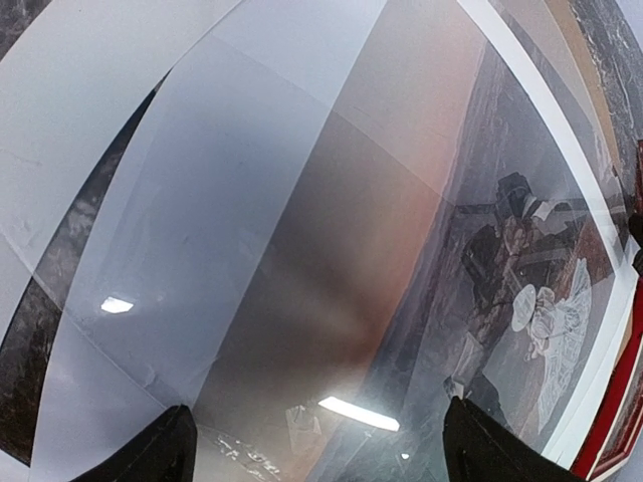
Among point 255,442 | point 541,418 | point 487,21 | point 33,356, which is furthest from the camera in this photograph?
point 541,418

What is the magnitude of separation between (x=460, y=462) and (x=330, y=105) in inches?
4.50

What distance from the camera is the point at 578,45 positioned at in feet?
0.593

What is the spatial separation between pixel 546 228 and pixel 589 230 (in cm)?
6.8

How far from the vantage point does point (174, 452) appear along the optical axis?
7.6 cm

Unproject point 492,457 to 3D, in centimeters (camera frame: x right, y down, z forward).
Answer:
(4.2, 5.0, 6.2)

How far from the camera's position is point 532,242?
0.487 ft

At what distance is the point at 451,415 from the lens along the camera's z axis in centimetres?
8.8

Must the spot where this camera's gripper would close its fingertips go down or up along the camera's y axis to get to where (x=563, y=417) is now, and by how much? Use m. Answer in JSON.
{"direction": "down", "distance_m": 0.079}

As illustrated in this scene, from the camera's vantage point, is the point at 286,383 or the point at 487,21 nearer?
the point at 286,383

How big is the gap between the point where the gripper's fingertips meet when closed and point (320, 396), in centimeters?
1.4

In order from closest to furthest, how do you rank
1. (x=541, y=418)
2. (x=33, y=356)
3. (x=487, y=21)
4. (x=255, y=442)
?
(x=33, y=356), (x=255, y=442), (x=487, y=21), (x=541, y=418)

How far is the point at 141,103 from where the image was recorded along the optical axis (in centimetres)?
8.1

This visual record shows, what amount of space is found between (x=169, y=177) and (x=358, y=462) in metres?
0.121

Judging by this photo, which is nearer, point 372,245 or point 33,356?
point 33,356

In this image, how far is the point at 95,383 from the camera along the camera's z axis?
0.079m

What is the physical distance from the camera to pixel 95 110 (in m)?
0.076

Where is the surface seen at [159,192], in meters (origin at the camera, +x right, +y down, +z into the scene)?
(-0.041, -0.013, 0.085)

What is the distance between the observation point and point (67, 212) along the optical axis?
2.97 inches

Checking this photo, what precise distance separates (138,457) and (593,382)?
328mm

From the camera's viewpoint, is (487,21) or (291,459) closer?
(291,459)

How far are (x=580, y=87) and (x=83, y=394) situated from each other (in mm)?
314

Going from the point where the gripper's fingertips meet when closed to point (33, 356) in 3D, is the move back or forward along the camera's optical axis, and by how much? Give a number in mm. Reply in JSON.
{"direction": "back", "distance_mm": 21}

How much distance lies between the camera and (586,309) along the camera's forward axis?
0.608 ft

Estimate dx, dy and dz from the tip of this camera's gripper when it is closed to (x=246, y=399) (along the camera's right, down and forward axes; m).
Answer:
(-0.023, -0.006, 0.005)

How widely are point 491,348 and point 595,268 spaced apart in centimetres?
13.2

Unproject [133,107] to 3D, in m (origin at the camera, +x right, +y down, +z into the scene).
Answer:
(-0.049, -0.037, 0.080)
